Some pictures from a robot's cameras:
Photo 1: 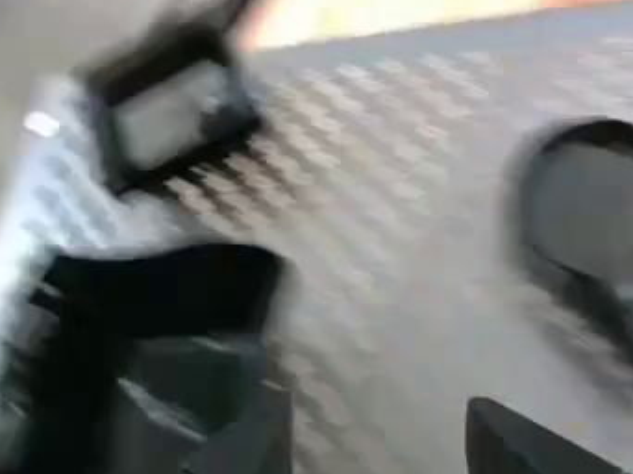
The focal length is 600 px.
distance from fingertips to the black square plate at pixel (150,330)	12.2 cm
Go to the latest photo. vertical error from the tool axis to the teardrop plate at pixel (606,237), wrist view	1.9 cm up
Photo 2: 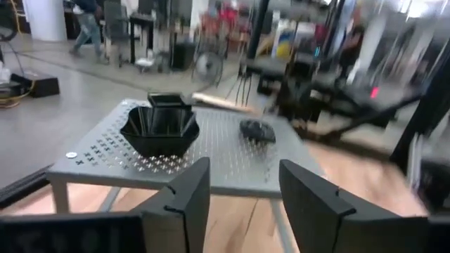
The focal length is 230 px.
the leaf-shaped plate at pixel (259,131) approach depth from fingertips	26.8 cm
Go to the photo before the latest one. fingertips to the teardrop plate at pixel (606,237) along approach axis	6.8 cm
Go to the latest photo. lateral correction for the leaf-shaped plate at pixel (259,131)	4.5 cm right
